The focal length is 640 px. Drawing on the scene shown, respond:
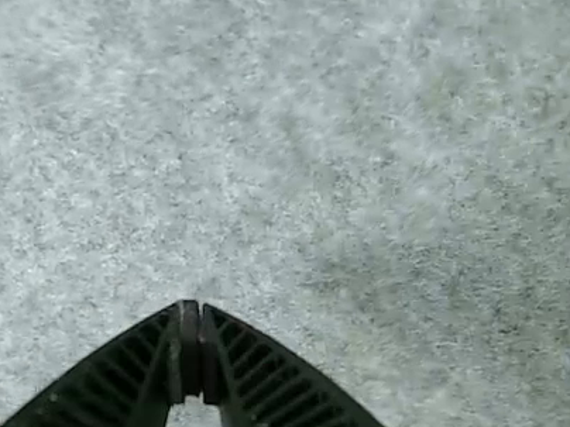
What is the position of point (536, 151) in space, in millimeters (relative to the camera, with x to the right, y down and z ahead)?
(61, -15, 164)

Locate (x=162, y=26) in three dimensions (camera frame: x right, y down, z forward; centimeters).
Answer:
(-3.1, -4.8, 16.1)

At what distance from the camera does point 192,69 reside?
0.16 m

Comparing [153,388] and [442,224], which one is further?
[442,224]

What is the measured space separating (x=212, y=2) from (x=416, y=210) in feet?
0.24

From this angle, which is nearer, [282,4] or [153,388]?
[153,388]

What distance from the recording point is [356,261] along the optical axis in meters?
0.17

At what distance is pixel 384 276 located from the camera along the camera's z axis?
6.82 inches

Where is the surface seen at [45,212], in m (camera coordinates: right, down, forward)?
(-0.067, 0.000, 0.174)

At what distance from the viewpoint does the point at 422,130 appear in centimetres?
16.4

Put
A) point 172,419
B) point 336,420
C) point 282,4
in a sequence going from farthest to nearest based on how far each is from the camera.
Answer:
point 172,419 > point 282,4 > point 336,420

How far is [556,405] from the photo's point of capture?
0.18 m

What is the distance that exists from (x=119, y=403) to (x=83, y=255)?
8.4cm

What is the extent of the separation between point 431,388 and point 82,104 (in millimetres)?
121

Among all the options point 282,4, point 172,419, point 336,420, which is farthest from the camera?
point 172,419

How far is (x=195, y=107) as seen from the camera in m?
0.17

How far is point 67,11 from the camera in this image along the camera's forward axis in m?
0.16

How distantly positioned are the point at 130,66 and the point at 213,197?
0.133 ft

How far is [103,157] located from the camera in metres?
0.17

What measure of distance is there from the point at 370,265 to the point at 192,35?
7.5cm

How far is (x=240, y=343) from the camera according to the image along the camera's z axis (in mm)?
120

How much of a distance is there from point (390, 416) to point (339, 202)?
0.06 meters

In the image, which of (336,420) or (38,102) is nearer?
(336,420)
